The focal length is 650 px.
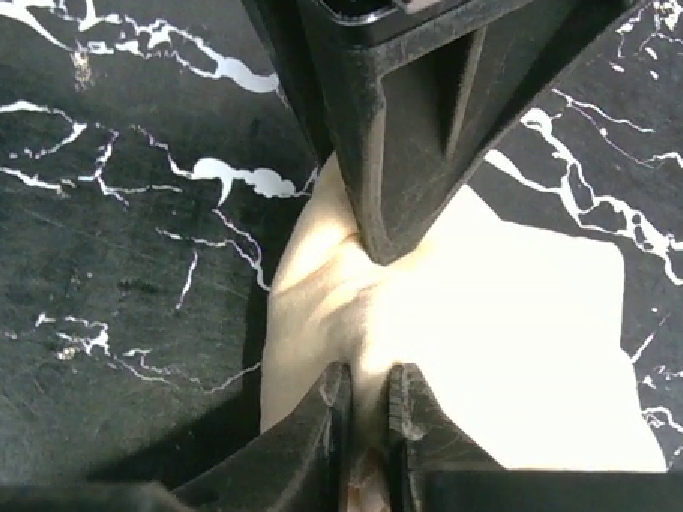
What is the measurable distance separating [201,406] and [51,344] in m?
0.037

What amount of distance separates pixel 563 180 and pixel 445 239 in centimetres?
8.9

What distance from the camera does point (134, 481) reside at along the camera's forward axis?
0.503 feet

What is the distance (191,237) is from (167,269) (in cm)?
1.1

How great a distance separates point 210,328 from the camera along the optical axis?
0.172m

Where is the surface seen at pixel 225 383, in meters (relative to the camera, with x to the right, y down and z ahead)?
(-0.029, 0.033, 0.169)

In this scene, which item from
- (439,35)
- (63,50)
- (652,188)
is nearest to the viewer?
(439,35)

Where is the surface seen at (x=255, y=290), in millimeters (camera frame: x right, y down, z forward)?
(-23, 10, 180)

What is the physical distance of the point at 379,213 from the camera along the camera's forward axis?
0.149 m

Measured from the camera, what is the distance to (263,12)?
0.144 metres

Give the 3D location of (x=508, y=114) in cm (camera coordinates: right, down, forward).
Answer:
(3.8, -3.2, 14.8)

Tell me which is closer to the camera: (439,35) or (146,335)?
(439,35)

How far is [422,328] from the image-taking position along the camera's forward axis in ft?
0.499

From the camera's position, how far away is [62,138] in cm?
17.2

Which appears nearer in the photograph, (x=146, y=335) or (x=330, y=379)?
(x=330, y=379)

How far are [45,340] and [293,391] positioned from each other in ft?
0.190

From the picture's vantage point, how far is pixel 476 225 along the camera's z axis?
0.184 meters

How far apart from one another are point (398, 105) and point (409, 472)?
0.076 meters

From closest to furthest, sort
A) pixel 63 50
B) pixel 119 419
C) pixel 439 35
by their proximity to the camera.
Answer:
pixel 439 35 < pixel 119 419 < pixel 63 50

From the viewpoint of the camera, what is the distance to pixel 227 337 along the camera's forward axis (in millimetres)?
173

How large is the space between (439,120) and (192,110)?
0.263ft

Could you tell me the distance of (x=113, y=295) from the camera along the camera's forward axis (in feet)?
0.541

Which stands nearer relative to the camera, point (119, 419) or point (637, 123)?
point (119, 419)
